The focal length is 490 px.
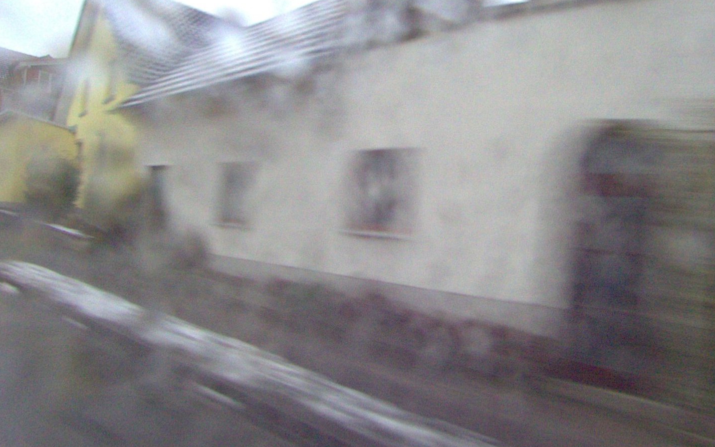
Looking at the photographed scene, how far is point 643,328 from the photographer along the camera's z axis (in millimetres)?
4558

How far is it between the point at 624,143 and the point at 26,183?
2107cm

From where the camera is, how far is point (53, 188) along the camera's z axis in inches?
656

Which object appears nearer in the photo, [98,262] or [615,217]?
[615,217]

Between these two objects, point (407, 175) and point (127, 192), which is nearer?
point (407, 175)

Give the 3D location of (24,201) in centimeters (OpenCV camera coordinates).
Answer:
(-1255, -79, 1944)

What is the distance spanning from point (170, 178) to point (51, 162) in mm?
8982

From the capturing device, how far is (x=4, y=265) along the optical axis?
8.92 m

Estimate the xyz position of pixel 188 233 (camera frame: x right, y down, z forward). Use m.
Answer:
(-3.29, 0.20, 9.89)

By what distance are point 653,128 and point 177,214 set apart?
342 inches

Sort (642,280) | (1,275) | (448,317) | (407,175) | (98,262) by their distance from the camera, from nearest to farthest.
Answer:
(642,280), (448,317), (407,175), (1,275), (98,262)

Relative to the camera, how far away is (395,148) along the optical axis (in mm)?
6424

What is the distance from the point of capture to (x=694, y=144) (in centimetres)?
426

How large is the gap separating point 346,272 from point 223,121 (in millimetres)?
4220

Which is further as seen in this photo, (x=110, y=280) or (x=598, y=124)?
(x=110, y=280)

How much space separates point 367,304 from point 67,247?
933 cm

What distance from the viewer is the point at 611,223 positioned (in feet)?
15.7

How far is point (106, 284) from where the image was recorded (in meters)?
7.96

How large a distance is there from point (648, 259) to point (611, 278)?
38cm

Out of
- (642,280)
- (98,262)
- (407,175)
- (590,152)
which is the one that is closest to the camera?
(642,280)

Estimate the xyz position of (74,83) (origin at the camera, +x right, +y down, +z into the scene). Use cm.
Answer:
(-1162, -555, 2117)

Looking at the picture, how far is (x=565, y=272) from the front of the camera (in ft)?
16.4

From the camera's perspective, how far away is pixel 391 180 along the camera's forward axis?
653 centimetres
